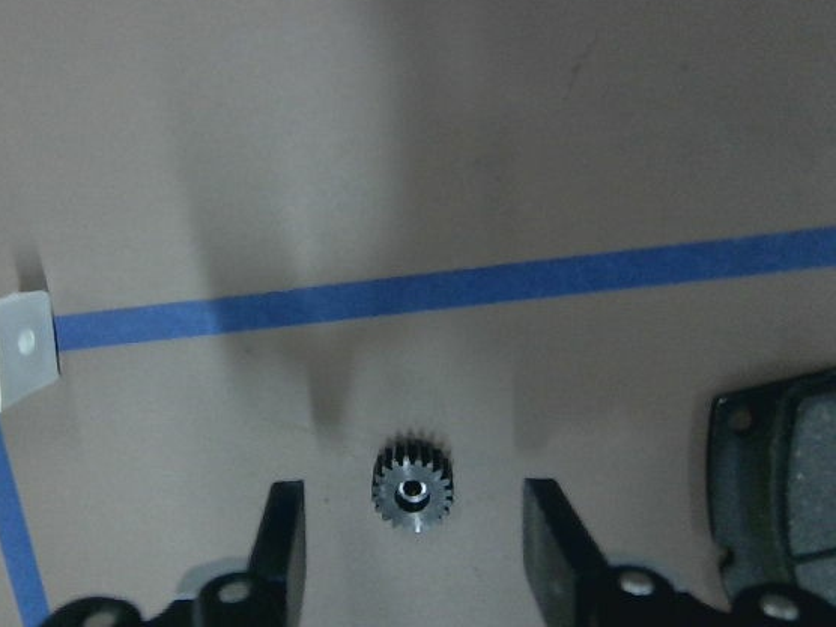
For the bearing gear, the width is 2.1 cm.
The estimated depth of the bearing gear from the camera is 18.4 cm.
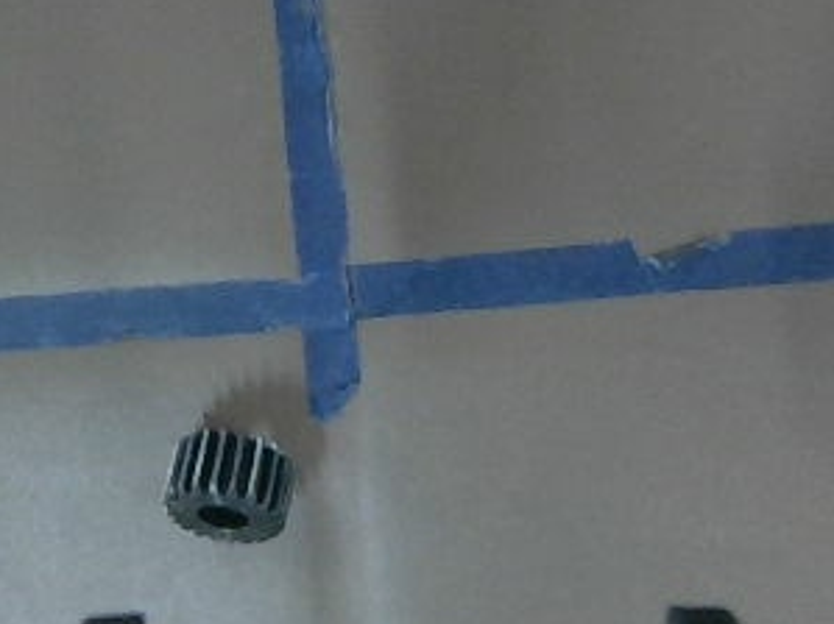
For the small black toothed bearing gear, the width is 2.2 cm.
The estimated depth of the small black toothed bearing gear from the camera is 22.7 cm.
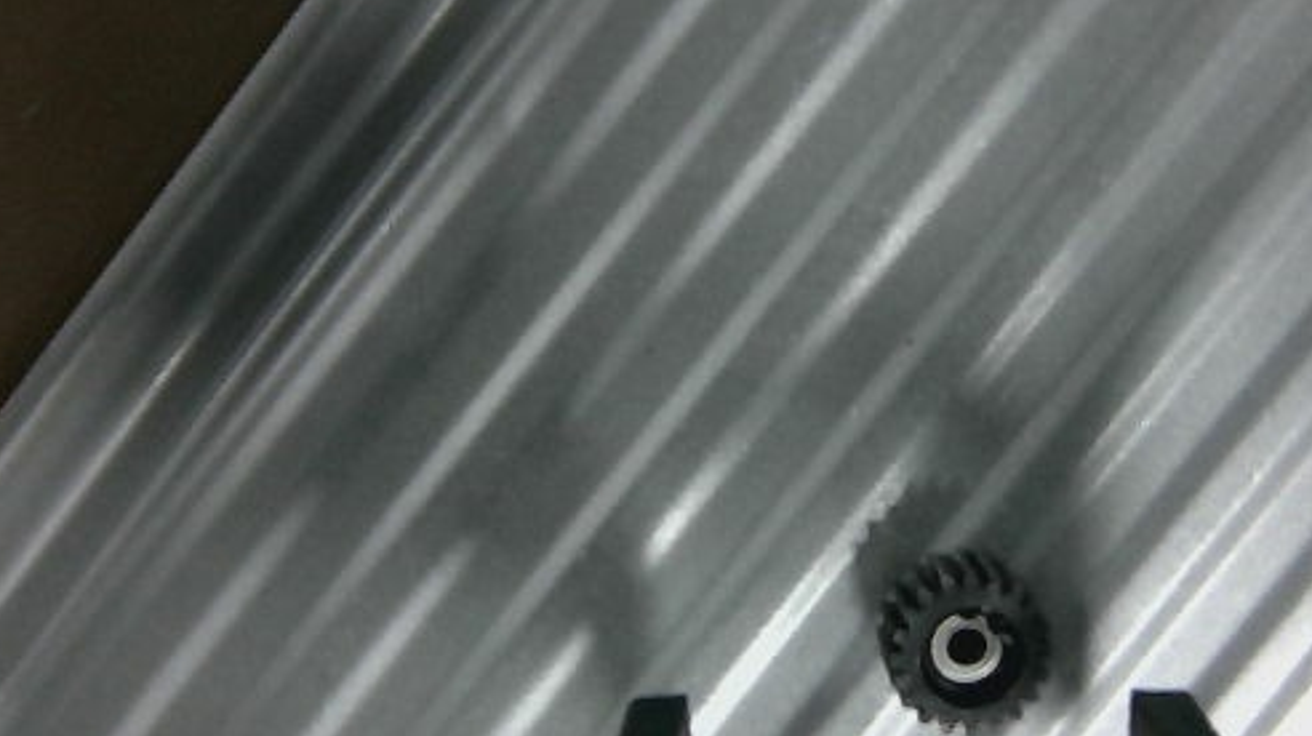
The estimated depth of the small black toothed bearing gear from the camera is 16.0 cm.
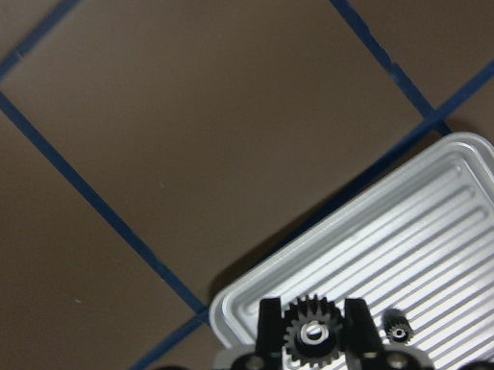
The estimated depth of the small black toothed bearing gear near x=312, y=320 from the camera is 14.4 cm.
